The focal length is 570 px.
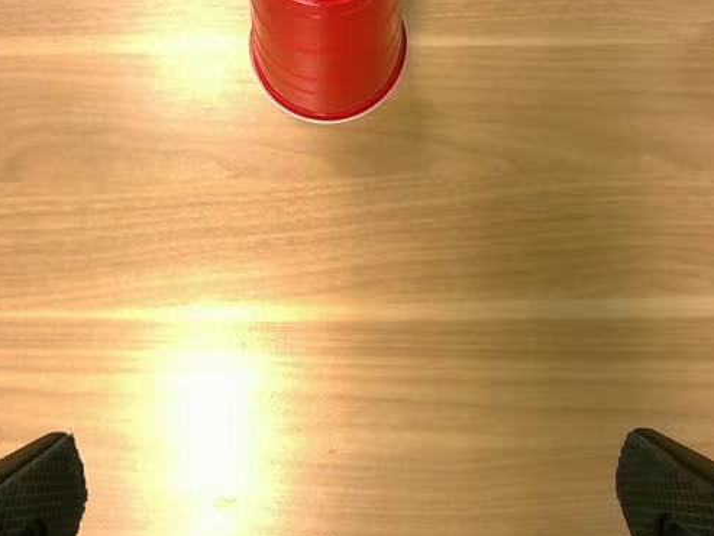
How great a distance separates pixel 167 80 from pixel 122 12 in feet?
0.167

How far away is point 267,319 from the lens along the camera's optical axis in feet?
1.098

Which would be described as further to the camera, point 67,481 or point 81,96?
point 81,96

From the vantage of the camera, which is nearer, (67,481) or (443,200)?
(67,481)

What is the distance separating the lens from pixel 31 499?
0.068 m

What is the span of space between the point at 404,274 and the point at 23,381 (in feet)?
0.769

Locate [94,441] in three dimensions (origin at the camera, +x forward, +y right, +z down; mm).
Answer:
(328, -154, 102)

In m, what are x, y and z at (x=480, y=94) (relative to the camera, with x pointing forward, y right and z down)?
(0.345, 0.074, -0.105)

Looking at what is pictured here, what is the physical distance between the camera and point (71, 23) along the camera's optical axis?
1.110ft

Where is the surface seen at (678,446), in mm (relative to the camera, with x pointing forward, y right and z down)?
(76, 43, 24)

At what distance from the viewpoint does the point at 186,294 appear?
0.334 m

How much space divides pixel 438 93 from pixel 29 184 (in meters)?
0.252

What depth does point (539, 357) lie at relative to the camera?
1.111ft

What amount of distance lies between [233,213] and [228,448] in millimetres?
139

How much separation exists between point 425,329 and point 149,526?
19.9 cm

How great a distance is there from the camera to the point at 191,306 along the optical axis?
0.334 meters

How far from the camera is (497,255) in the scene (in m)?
0.341

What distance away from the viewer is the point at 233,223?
1.104ft

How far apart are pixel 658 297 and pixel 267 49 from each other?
0.267 m

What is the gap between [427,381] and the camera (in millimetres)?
336

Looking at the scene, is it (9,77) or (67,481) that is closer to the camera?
(67,481)
